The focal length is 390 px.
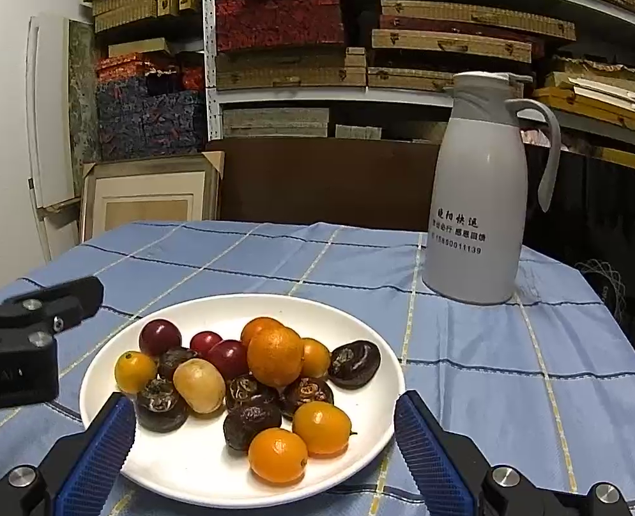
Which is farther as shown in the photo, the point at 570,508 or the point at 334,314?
the point at 334,314

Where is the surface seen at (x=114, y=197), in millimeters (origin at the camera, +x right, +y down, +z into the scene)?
(-799, -255, 1414)

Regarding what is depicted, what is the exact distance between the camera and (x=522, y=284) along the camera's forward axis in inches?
21.37

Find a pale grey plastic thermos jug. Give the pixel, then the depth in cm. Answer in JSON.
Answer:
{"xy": [481, 196], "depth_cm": 45.4}

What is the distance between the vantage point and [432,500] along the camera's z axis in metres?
0.087

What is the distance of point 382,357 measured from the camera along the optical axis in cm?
32.7

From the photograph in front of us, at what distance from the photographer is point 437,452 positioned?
0.090 meters

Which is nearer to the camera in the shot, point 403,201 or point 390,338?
point 390,338

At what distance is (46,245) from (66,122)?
53.0 cm

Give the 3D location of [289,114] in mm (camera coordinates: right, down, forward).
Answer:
(-89, -504, 1322)

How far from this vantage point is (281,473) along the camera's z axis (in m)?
0.211

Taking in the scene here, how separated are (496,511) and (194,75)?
1730mm

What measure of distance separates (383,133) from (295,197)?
38.1 cm

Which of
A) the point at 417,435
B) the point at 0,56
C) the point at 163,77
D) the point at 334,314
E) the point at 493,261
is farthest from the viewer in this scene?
the point at 163,77

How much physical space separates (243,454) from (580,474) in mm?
260

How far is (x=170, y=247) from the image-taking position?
0.670 metres

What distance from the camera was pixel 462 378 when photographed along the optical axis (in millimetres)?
344

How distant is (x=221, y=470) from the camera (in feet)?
0.753
